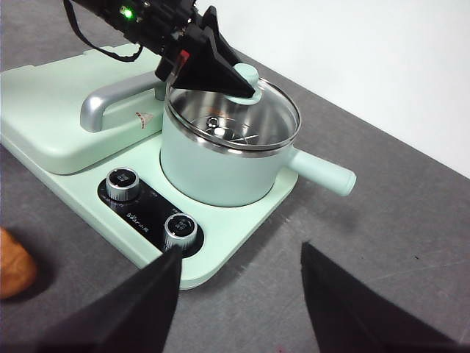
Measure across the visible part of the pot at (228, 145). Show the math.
Real size ≈ 15.5 cm
Edges: (247, 65), (261, 197)
Size in the image = √((261 − 247)² + (197 − 65)²) = 133 px
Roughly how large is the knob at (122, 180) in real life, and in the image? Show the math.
Real size ≈ 3.7 cm
Edges: (122, 168), (122, 201)
Size in the image = 201 − 168 = 33 px
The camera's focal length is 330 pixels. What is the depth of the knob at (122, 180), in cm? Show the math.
Depth = focal length × real size ÷ size in the image = 330 × 3.7 ÷ 33 = 37.0 cm
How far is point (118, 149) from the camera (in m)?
0.40
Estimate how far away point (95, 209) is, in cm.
34.3
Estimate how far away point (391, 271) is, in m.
0.45
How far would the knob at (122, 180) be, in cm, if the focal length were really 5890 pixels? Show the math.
Depth = focal length × real size ÷ size in the image = 5890 × 3.7 ÷ 33 = 660.4 cm
